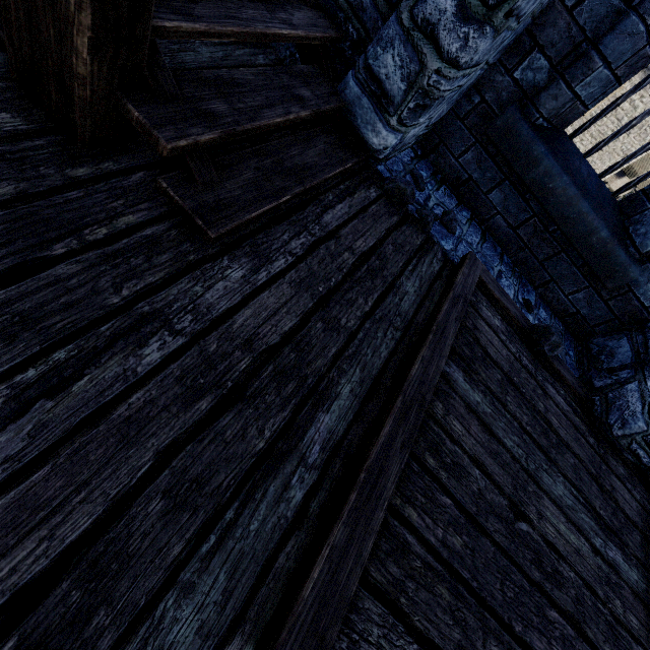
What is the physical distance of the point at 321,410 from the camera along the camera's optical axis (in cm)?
147

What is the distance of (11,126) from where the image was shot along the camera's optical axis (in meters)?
1.22

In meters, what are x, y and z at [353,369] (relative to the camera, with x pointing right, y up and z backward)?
(0.15, -0.23, -1.68)

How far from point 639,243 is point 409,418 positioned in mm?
2895

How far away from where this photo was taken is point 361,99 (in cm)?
220

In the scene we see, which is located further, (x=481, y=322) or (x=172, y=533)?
(x=481, y=322)

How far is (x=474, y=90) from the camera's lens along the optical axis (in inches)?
112

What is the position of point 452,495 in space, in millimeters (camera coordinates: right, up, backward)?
(632, -844, -1612)

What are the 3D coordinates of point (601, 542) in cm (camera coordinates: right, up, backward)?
(184, -145, -216)

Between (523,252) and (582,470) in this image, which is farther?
(523,252)

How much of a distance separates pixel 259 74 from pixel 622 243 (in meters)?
3.24

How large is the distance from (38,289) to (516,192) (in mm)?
3650

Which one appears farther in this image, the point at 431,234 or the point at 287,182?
the point at 431,234

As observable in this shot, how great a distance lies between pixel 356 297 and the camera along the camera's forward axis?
1918 millimetres

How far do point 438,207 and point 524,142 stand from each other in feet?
2.68

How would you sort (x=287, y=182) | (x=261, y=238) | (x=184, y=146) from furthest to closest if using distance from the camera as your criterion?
(x=287, y=182) → (x=261, y=238) → (x=184, y=146)

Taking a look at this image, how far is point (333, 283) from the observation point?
1.85 metres

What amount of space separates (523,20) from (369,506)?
3.06 m

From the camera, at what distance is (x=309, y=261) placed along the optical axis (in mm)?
1814

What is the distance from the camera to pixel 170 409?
1.14m

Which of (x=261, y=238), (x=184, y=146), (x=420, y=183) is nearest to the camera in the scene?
(x=184, y=146)

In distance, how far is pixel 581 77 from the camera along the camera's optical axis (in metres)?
2.46

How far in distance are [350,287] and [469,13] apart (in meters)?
1.56
